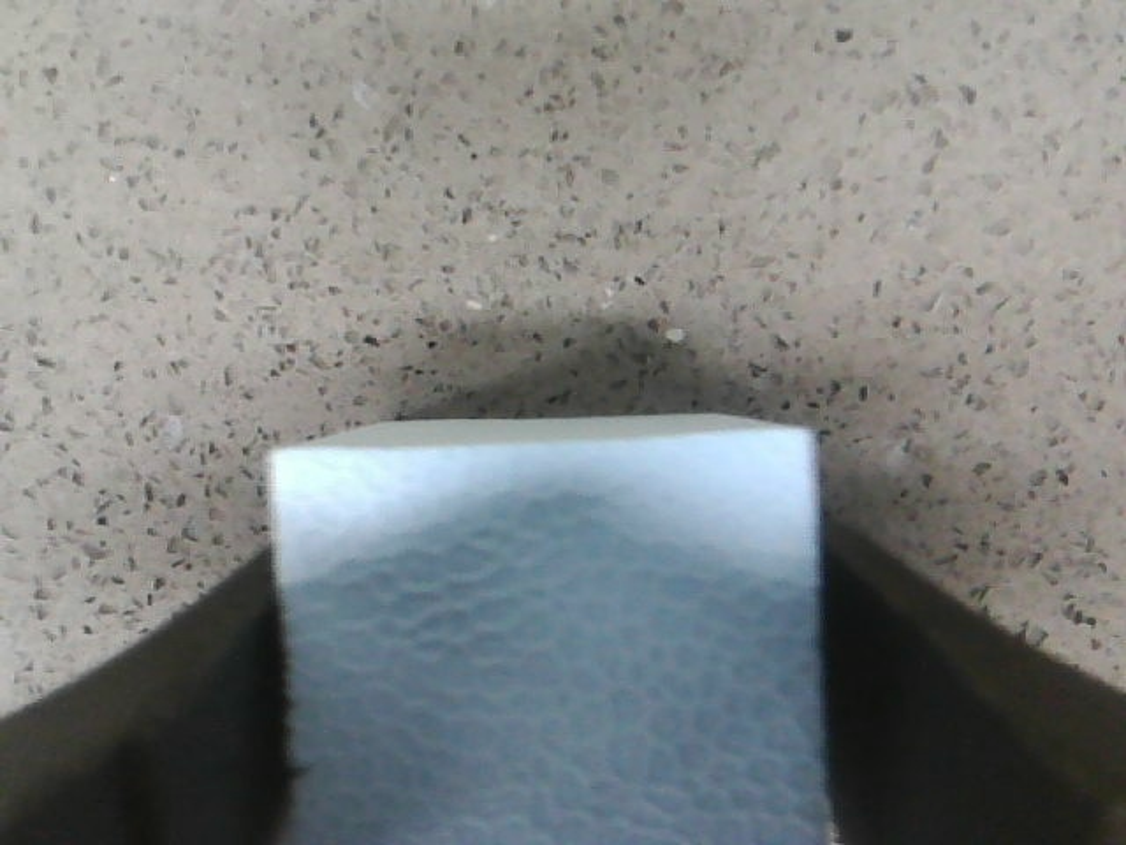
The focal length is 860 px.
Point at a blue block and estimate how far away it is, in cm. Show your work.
Position in the image: (553, 617)
Endpoints: (288, 640), (817, 628)
Span in pixels = √((817 − 288)² + (640 − 628)²) = 529 px
Real span ≈ 5.7 cm
Depth = focal length × real span ÷ span in pixels = 860 × 5.7 ÷ 529 = 9.3 cm
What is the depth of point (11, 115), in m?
0.156
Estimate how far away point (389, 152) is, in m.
0.156
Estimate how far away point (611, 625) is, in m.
0.093
